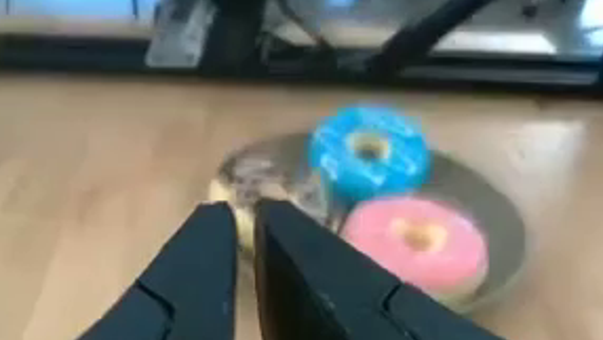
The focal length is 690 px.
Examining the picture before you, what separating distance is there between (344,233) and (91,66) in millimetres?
333

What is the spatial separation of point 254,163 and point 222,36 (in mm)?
223

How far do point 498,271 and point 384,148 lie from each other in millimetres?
109

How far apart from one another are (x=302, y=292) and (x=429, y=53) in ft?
2.134

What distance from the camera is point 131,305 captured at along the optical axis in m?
0.070

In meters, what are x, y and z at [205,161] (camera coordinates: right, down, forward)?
(-0.075, -0.007, 0.527)

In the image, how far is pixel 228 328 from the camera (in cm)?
7.0

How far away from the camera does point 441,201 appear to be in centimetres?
45.2

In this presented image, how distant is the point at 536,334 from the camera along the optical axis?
40.9 centimetres

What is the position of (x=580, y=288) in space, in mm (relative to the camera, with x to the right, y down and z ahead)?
(161, 68, 448)

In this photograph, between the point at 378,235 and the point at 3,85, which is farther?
the point at 3,85

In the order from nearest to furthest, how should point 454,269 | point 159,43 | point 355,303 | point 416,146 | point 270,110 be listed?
point 355,303
point 454,269
point 416,146
point 270,110
point 159,43

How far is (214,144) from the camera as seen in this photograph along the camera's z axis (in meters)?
0.550

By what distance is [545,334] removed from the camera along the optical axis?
0.410 metres

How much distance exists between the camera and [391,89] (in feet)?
2.185

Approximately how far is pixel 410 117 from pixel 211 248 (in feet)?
1.808

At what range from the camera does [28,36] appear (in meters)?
0.662

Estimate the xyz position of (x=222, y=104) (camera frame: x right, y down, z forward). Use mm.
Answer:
(-72, -59, 611)

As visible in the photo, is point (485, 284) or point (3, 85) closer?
point (485, 284)

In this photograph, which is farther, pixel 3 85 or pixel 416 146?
pixel 3 85

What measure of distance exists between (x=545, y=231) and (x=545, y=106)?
0.206 meters

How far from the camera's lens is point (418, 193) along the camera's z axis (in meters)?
0.493

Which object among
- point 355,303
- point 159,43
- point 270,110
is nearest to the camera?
point 355,303
